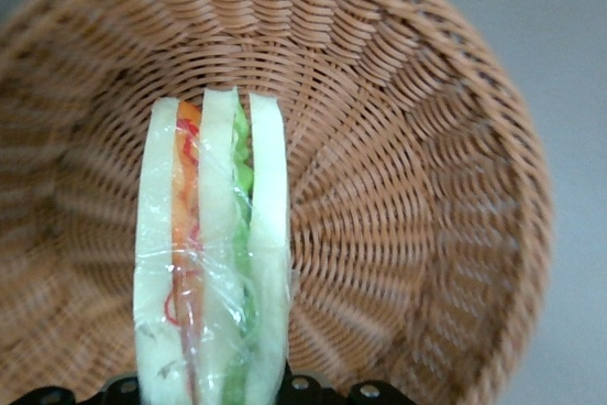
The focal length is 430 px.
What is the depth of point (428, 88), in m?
0.205
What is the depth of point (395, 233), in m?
0.240
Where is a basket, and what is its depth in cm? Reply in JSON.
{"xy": [421, 216], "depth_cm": 23.9}
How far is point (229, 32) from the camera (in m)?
0.217
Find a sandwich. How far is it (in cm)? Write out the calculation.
Location: (213, 251)
Endpoints: (135, 264), (288, 264)
Span in pixels = 288 - 135 = 153 px
Physical span ~ 4.4 cm
Depth = focal length * physical span / span in pixels = 430 * 4.4 / 153 = 12.4 cm
